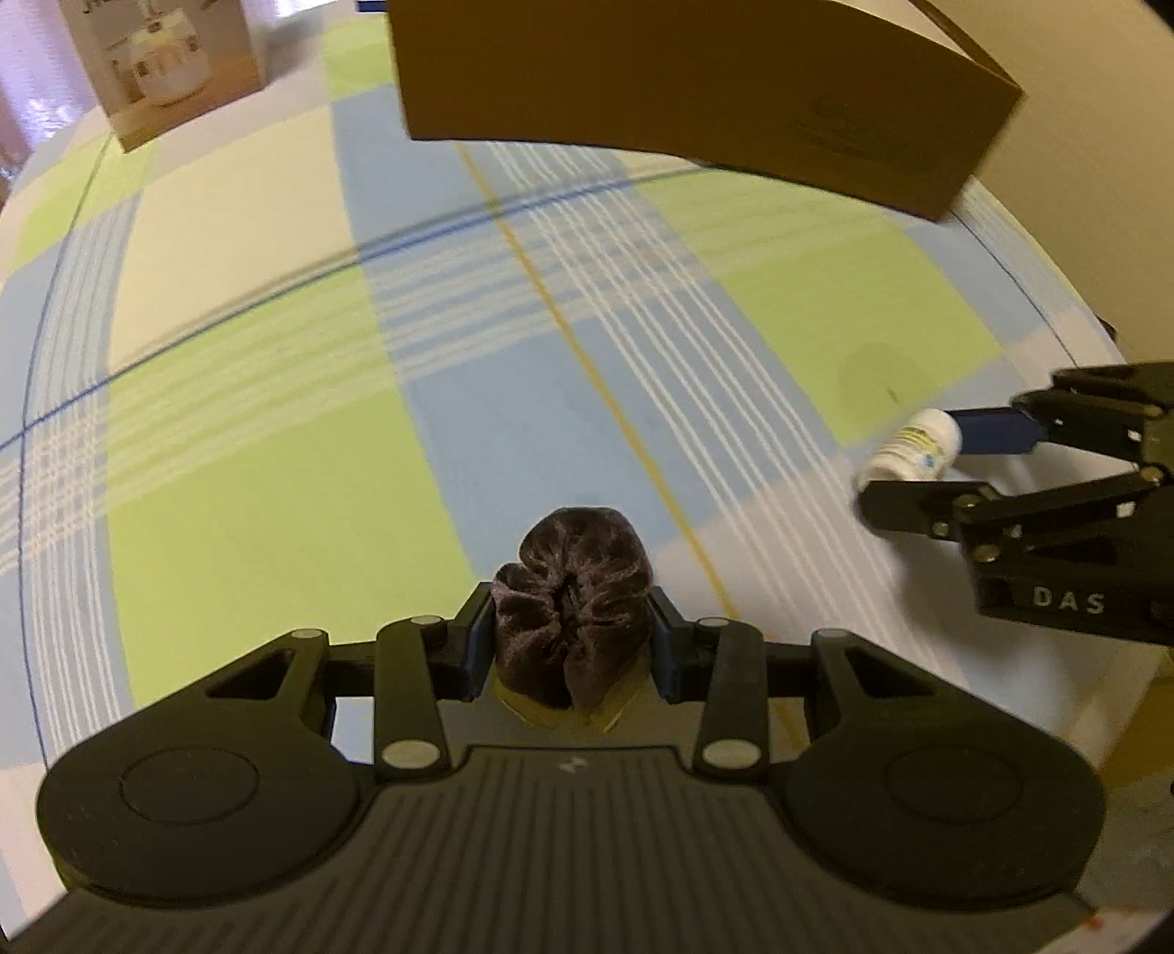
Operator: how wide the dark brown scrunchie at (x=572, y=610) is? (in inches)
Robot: 1.5
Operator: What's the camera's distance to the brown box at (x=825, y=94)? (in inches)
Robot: 8.3
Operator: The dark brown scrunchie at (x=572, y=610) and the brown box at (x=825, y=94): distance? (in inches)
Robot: 10.7
